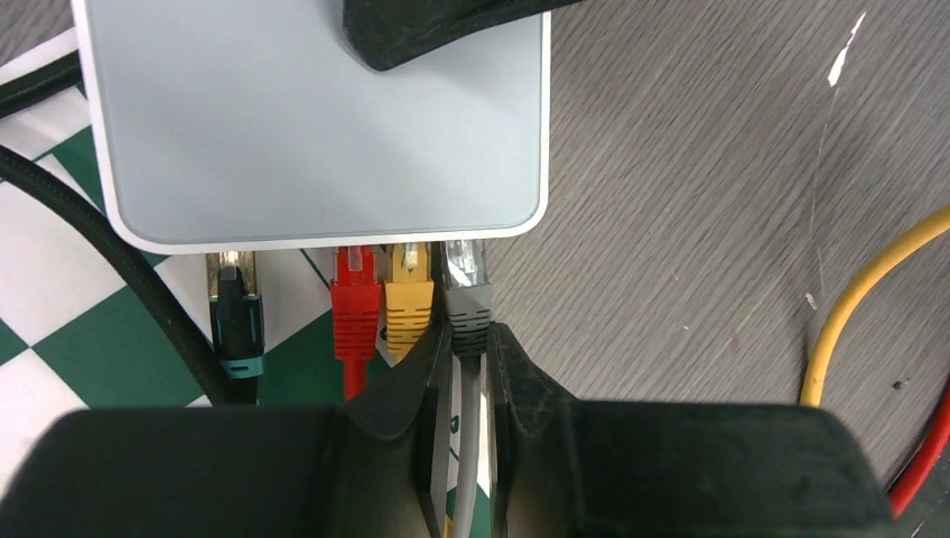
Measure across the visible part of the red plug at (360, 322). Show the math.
True size ≈ 1.2 cm
Edge pixels: (333, 324), (378, 321)
Size in the image = √((378 - 333)² + (324 - 321)²) = 45 px
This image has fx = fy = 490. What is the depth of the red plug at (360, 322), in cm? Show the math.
Depth = focal length · true size / size in the image = 490 · 1.2 / 45 = 13.1 cm
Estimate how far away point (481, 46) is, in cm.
11.5
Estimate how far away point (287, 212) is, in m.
0.113
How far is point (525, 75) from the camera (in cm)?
11.9
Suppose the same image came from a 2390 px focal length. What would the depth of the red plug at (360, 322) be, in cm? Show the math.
Depth = focal length · true size / size in the image = 2390 · 1.2 / 45 = 63.7 cm
